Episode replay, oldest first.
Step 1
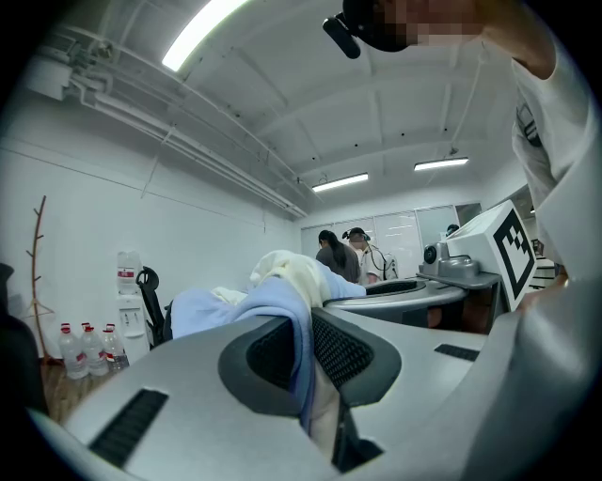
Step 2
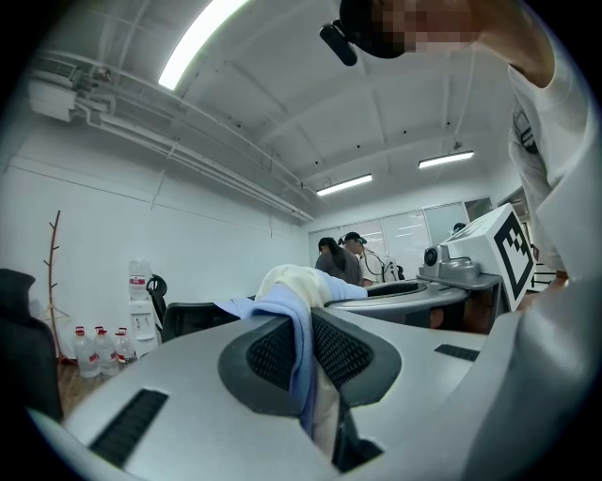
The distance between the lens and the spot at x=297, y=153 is 2.91m.
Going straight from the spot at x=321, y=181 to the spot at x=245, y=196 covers 2.06m.
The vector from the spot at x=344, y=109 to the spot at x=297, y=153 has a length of 1.36m.
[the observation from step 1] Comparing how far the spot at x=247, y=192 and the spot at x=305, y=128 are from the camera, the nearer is the spot at x=305, y=128.
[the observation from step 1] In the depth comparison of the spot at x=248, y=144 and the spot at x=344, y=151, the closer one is the spot at x=248, y=144.
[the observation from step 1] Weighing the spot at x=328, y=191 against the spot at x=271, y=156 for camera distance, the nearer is the spot at x=271, y=156.
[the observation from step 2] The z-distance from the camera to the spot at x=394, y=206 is 3.14m.
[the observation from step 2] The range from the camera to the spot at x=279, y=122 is 2.03m.
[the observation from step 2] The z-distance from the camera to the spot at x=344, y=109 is 1.85m.
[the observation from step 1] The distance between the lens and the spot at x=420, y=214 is 2.82m.
